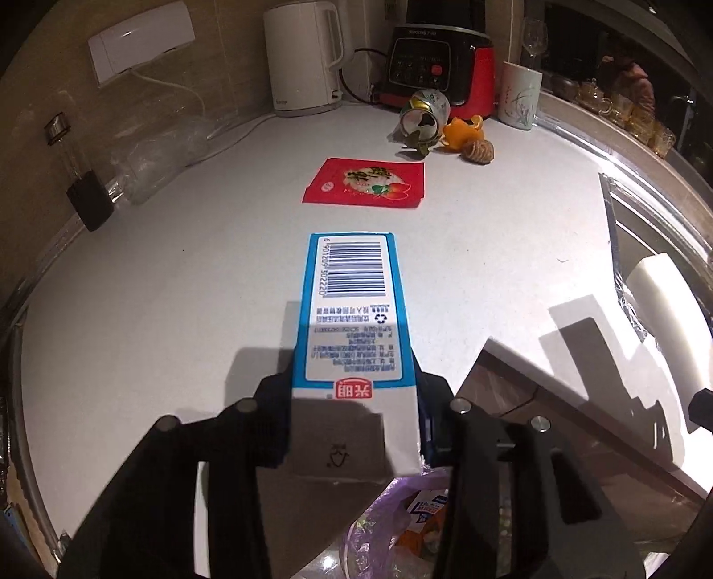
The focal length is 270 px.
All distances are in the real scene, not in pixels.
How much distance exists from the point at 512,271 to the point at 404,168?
173 millimetres

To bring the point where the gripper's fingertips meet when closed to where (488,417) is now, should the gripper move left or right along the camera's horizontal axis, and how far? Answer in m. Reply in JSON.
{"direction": "right", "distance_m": 0.042}

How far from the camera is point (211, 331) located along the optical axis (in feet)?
0.58

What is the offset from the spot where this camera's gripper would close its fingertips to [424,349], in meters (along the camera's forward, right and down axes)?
(0.029, 0.045, 0.001)

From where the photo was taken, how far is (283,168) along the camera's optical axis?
1.032 ft

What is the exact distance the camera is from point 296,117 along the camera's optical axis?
0.46 meters

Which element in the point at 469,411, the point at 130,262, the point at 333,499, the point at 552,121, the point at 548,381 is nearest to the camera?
the point at 469,411

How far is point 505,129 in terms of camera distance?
0.40 m

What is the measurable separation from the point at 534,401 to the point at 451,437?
0.575ft

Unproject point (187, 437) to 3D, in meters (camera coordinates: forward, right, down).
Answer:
(0.066, -0.052, 0.046)

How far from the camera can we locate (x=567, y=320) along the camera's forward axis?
0.526 feet

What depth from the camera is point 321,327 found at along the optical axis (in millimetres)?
98

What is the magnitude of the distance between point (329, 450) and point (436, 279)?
0.15 m

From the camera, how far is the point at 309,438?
0.08 m

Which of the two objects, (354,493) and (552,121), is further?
(552,121)

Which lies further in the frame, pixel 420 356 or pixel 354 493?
pixel 420 356

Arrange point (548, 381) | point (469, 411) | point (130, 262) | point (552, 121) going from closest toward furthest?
1. point (469, 411)
2. point (548, 381)
3. point (130, 262)
4. point (552, 121)

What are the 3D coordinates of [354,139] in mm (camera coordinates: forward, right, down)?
(356, 5, -218)

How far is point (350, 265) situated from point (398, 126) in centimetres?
38.1

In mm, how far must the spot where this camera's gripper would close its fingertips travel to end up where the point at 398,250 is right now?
111

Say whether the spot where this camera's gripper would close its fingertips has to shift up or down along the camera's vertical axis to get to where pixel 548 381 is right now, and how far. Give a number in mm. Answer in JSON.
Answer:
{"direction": "down", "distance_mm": 27}

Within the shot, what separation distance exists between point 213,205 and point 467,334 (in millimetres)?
289

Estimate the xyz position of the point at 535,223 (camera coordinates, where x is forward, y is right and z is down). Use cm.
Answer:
(22.7, 18.7, -6.8)

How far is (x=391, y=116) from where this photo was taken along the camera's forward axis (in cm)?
42.6

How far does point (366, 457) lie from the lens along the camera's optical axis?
7.2 centimetres

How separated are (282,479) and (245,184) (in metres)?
0.31

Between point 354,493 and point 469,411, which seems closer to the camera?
point 469,411
